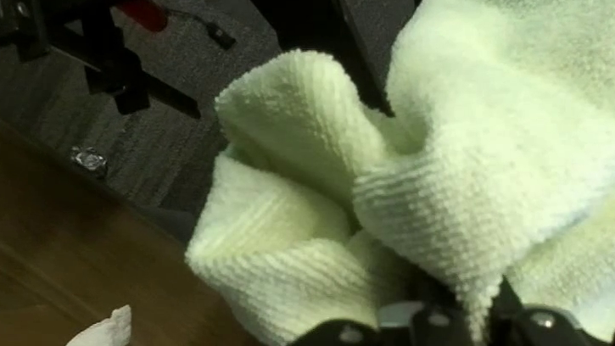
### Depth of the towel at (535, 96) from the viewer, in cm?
14.8cm

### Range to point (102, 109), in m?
1.505m

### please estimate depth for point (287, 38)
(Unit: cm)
68.3cm

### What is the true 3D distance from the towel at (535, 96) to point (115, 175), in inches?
55.7in

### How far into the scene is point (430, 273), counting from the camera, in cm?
14.3cm

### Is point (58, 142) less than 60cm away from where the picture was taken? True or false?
False

